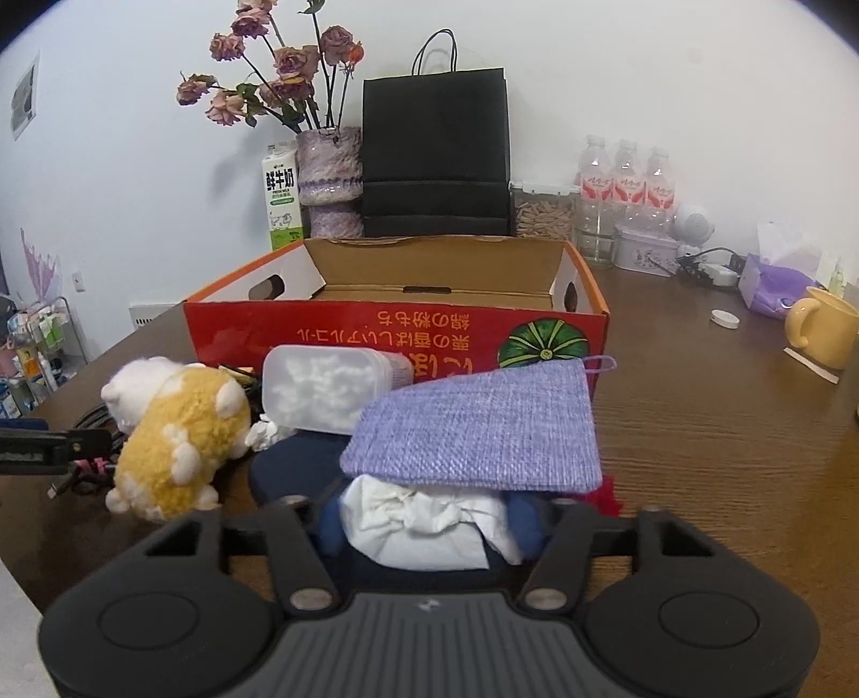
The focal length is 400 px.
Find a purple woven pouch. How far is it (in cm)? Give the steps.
Position in the image: (505, 427)
Opposite edges: (345, 450), (592, 424)
Size in the image = sqrt((592 - 345)^2 + (450 - 424)^2) = 248 px
Physical size ≈ 10.2 cm
Distance from the camera = focal length * physical size / size in the image = 400 * 10.2 / 248 = 16.5 cm
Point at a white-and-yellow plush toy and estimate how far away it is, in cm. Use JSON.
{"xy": [186, 417], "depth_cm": 18.7}
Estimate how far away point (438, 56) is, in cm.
56.4
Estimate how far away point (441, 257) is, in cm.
45.1
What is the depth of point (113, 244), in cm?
97.4
